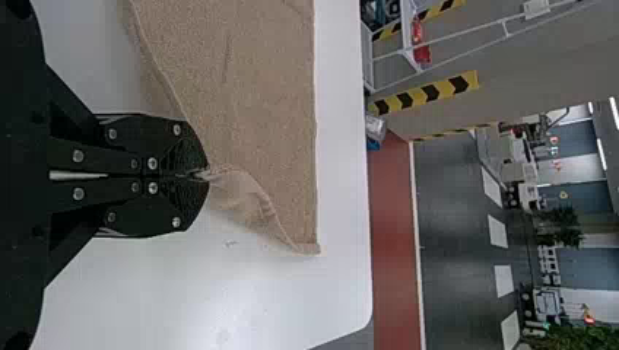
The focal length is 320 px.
(1) Find the distance between point 387,102 and the camera. Tell me briefly.
Solution: That's 242cm.
(2) Identify whichever of point 466,327 and point 383,28 lies farther from the camera. Tell me briefly.
Solution: I'd go with point 466,327.
(3) Find the distance between point 351,83 and point 466,327. Tell me briefly.
Solution: About 413cm, straight-line.
(4) From where this photo was taken, how far away is point 351,83? Tell me briefly.
Solution: I'd say 63cm.
(5) What's the depth of point 475,115 in this frame? Tell me briefly.
Solution: I'd say 249cm.
(6) does the camera sit more than 2000cm from point 551,209
Solution: No.
(7) Looking at this photo, what's the depth of point 316,79? Tell me briefly.
Solution: Point 316,79 sits about 54cm away.
